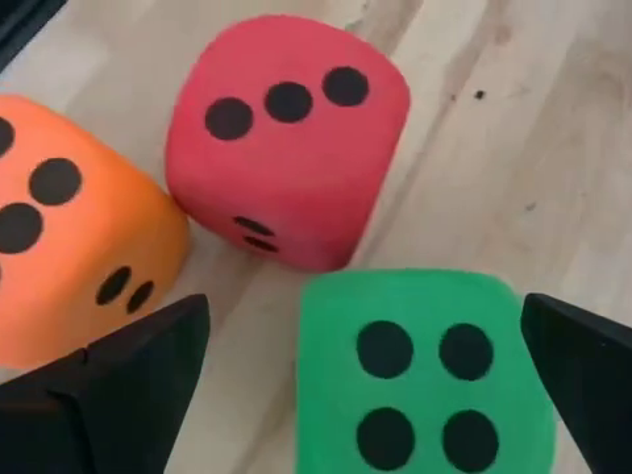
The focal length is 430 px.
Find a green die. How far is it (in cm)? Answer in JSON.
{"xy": [419, 369], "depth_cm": 11.7}
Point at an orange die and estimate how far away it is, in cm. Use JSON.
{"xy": [19, 225], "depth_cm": 12.3}
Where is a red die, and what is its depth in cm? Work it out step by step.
Location: (282, 138)
Endpoints: (180, 95), (385, 174)
Apparent size = √((385 − 180)² + (174 − 95)²) = 220 px
Real size ≈ 7.0 cm
Distance from the camera = focal length × real size ÷ apparent size = 430 × 7.0 ÷ 220 = 13.7 cm
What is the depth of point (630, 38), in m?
0.242
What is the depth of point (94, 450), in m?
0.063
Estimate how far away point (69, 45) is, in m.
0.225
